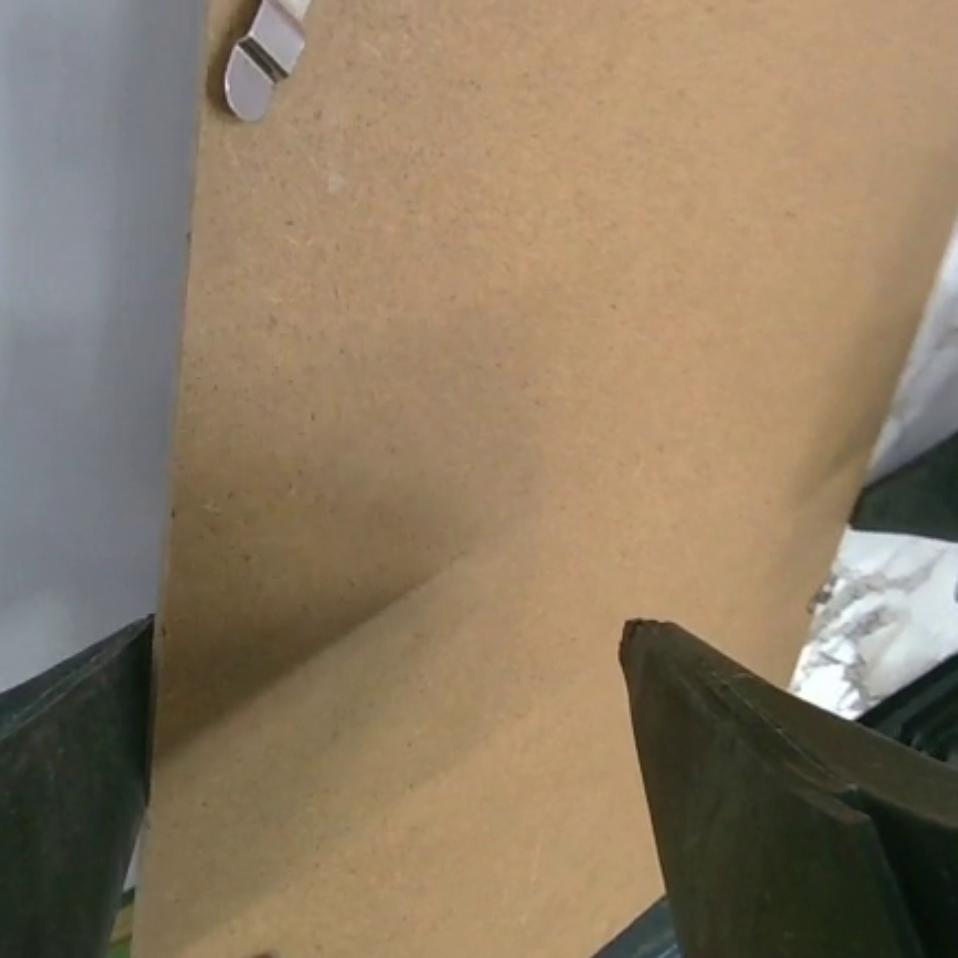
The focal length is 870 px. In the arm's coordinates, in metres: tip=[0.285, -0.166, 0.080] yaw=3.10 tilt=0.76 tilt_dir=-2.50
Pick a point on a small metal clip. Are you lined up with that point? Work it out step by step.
Small metal clip: pixel (265, 56)
Spot straight below the gripper: (364, 612)
Gap right in the image ~ -0.016 m
Gap up in the image ~ 0.089 m
Image right, in the arm's axes = (cos(yaw), sin(yaw)) = (cos(3.10), sin(3.10)) = (-0.999, 0.042)
Image up, in the arm's axes = (-sin(yaw), cos(yaw)) = (-0.042, -0.999)
Move = gap right * image right + gap up * image up = -0.016 * (-0.999, 0.042) + 0.089 * (-0.042, -0.999) = (0.012, -0.090) m
Target = tip + move = (0.285, -0.166) + (0.012, -0.090) = (0.297, -0.256) m
Distance to move = sqrt(0.012**2 + (-0.090)**2) = 0.091 m
Lined up (within 0.02 m)? 0.091 >= 0.02, so no
